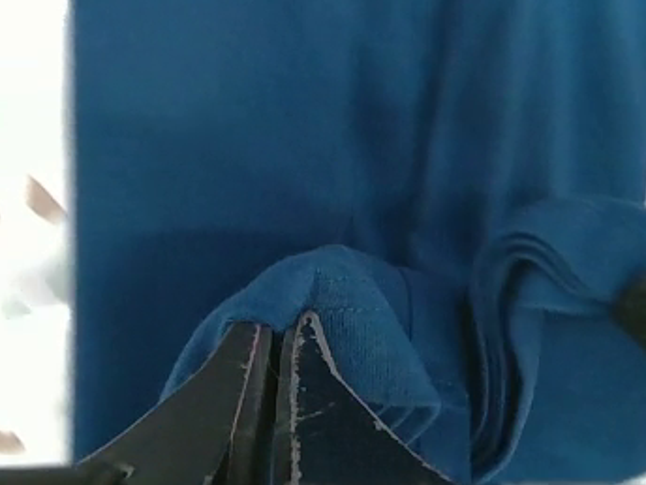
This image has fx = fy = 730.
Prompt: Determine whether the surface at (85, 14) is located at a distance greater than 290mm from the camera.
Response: No

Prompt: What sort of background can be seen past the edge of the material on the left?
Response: A bright, whitish, blurry background shows on the left.

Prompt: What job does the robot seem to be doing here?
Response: folding or handling fabric

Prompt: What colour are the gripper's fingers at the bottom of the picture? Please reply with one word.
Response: Black

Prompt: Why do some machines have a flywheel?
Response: A flywheel stores rotational energy and helps keep the machine's speed steady.

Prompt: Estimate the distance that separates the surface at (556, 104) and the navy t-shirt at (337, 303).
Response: 134mm

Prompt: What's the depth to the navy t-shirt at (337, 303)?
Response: 159mm

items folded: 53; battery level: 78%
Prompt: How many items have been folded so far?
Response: 53 items have been folded so far.

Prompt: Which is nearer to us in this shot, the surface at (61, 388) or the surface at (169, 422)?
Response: The surface at (169, 422)

